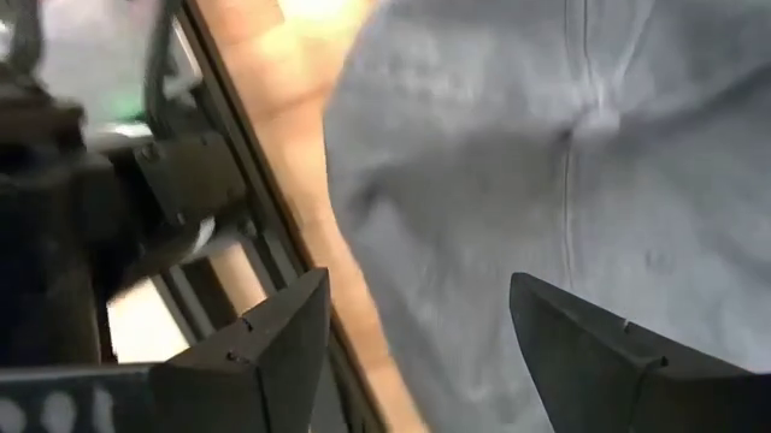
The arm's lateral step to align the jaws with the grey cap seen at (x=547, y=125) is 5 centimetres to the right.
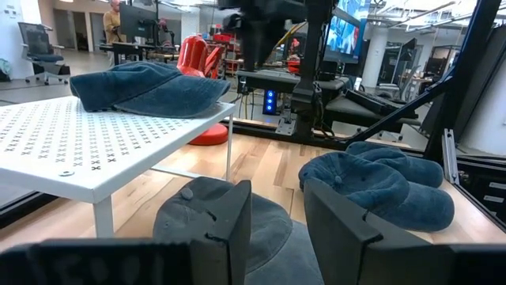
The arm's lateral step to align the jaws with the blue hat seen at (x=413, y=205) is 24 centimetres to the right.
